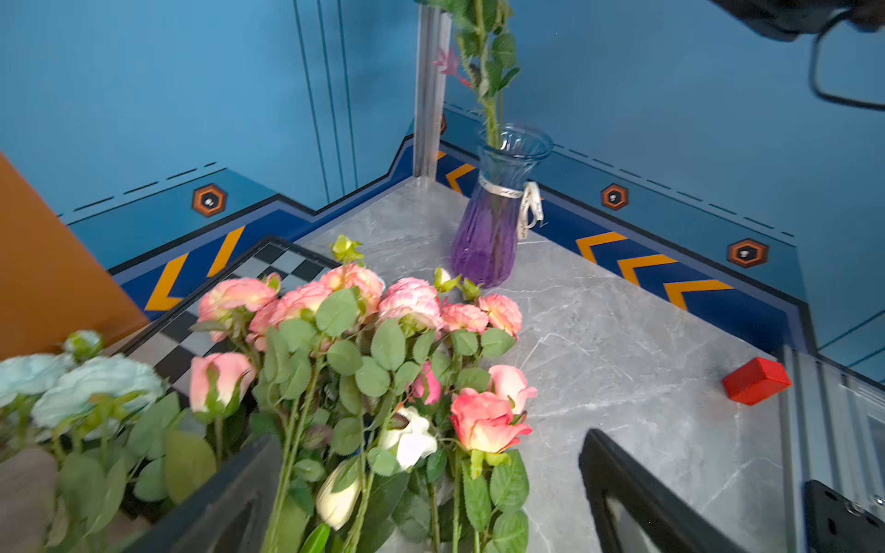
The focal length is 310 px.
If the pale blue bloom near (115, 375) started tipping sideways toward the vase, which side of the pale blue bloom, right or left as the camera sees it, would need a brace?
right
Does the vase fall short of being as close to the camera as the pale blue bloom?
yes
If someone viewed this photo upside down, would the pale blue bloom look higher than the vase to them?
yes
Panning which way, right or left, would be a mistake if you want the pale blue bloom centred in the shot?
right
If a grayscale depth render shows close things white and distant things black, which would be whiter, the vase or the pale blue bloom?
the pale blue bloom
To tow the checkerboard near (167, 344) toward the nearer side edge of the picture, do you pull it left?
yes
